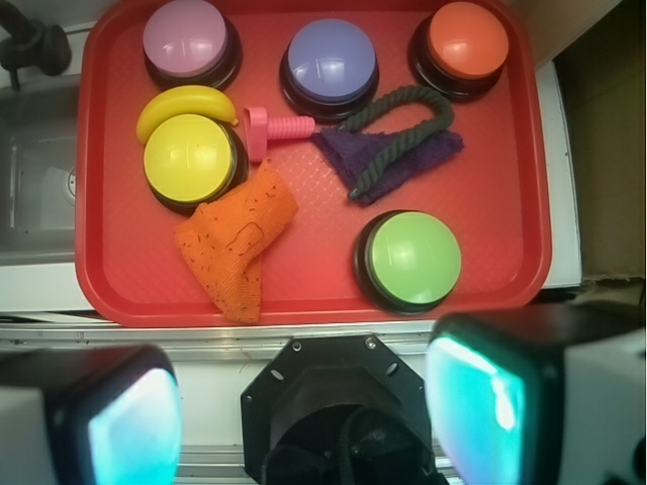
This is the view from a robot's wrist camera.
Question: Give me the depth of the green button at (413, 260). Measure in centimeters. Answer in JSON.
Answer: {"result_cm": 24.5}

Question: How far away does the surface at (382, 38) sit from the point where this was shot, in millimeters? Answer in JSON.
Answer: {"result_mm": 292}

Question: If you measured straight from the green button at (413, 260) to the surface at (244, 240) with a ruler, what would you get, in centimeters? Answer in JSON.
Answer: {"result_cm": 12.5}

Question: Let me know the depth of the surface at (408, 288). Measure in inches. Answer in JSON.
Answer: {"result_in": 9.6}

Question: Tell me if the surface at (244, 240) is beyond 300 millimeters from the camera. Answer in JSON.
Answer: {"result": false}

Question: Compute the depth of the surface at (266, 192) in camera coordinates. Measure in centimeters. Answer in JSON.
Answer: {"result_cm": 23.6}

